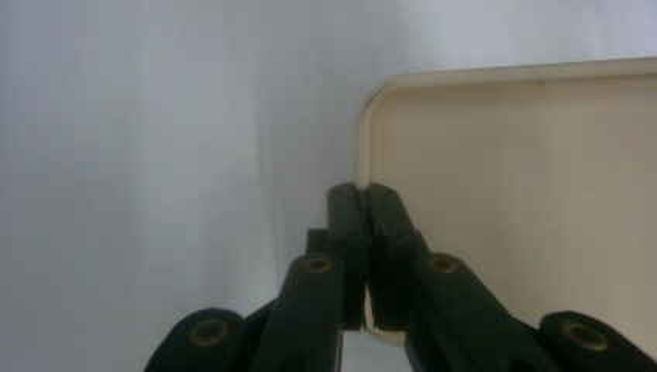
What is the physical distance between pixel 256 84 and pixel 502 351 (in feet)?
0.46

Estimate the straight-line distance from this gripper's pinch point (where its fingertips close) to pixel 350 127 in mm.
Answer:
66

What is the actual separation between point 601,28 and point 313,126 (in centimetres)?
24.2

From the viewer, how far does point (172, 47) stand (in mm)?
146

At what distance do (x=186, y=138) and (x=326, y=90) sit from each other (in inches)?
2.72

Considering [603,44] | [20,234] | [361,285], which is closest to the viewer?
[361,285]

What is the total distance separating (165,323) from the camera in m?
0.13

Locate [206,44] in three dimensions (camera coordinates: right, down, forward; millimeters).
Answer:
(-54, -64, 151)

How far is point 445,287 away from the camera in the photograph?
65 mm

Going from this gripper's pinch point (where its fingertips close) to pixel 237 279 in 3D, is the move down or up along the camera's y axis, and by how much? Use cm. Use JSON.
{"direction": "down", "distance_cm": 3.0}

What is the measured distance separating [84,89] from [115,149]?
2.7 centimetres

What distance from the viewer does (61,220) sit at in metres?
0.12

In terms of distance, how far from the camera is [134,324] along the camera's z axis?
12.5 centimetres

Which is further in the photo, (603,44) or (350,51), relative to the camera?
(603,44)

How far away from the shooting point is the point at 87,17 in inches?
5.39

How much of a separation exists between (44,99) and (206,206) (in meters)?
0.07

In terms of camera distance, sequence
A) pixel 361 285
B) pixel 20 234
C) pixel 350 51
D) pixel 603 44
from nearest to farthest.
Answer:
pixel 361 285 < pixel 20 234 < pixel 350 51 < pixel 603 44

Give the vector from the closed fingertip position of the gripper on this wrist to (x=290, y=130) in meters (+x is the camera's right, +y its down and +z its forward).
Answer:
(-0.026, -0.034, 0.044)

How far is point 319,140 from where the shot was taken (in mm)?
160

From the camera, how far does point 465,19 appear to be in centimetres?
20.4

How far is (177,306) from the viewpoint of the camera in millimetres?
130

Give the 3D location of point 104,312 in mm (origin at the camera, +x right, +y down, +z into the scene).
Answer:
(-82, 46, 122)

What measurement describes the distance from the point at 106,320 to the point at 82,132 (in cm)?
7.2

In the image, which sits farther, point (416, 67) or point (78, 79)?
point (416, 67)

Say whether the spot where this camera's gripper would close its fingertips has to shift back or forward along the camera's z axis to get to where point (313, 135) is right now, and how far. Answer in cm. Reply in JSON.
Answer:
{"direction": "forward", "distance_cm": 4.8}

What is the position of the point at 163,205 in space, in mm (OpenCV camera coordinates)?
(-66, 7, 134)

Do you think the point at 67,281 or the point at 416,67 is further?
the point at 416,67
